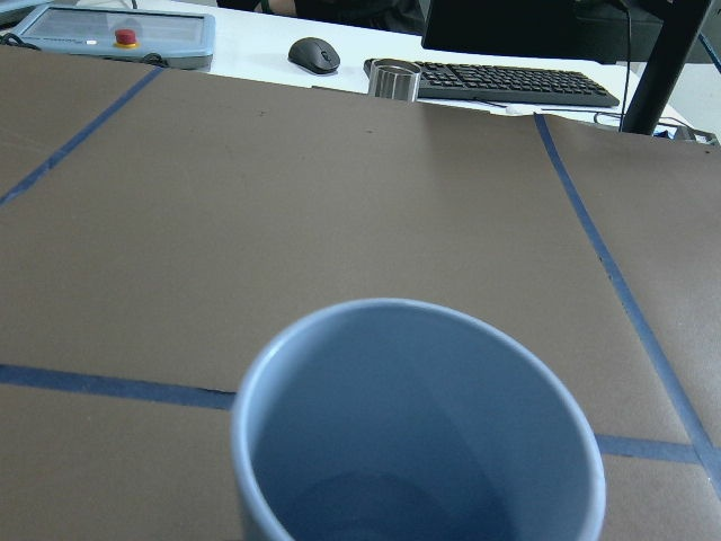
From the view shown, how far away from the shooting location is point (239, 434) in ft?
0.35

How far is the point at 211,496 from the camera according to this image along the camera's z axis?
19.9 cm

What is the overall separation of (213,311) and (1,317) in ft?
0.33

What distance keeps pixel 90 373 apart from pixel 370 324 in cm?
16.8

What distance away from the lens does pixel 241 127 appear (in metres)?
0.46

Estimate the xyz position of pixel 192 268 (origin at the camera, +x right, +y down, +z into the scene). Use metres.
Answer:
(-0.098, 0.000, 0.302)

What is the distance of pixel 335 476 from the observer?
0.534 ft

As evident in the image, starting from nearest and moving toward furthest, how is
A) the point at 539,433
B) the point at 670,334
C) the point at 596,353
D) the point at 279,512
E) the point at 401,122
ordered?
the point at 539,433 → the point at 279,512 → the point at 596,353 → the point at 670,334 → the point at 401,122

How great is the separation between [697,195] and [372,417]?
44.6 cm

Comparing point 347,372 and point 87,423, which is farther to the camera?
point 87,423

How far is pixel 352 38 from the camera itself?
1.08 m

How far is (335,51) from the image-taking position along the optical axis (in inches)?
35.55

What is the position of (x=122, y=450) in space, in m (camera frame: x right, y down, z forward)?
(-0.096, 0.073, 0.209)

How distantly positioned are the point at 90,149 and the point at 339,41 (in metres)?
0.77

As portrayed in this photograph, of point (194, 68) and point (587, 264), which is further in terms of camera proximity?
point (194, 68)

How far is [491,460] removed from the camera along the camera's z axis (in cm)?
13.7

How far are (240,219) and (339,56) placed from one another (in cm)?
64.7

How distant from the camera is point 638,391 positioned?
0.883ft

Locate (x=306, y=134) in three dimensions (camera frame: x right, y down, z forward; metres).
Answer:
(-0.049, -0.119, 0.462)

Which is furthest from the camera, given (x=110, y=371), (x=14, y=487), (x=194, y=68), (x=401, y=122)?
(x=194, y=68)

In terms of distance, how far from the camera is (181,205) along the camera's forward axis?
1.154 feet

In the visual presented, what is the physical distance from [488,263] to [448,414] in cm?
21.4

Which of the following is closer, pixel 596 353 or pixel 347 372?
pixel 347 372
